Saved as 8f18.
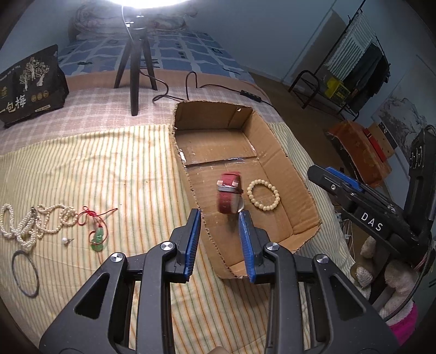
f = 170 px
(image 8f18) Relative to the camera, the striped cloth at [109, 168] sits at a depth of 21.4cm.
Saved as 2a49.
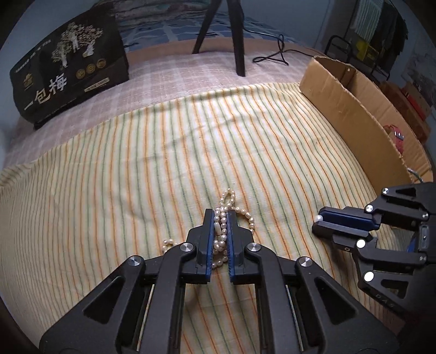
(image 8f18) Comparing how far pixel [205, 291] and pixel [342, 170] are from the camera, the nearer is pixel [205, 291].
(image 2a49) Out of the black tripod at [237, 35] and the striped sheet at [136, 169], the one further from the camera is the black tripod.
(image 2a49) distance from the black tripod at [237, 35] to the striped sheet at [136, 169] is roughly 24.9cm
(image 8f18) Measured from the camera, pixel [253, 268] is 6.6cm away.
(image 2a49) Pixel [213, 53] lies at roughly 28.2cm from the camera.
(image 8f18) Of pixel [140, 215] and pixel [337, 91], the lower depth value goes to pixel [140, 215].
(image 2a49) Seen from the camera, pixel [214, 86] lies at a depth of 20.9cm.
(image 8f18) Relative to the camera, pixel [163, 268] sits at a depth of 6.2cm.
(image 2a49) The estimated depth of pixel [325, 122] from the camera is 19.0cm.
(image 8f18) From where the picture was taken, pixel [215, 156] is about 28.9cm away.
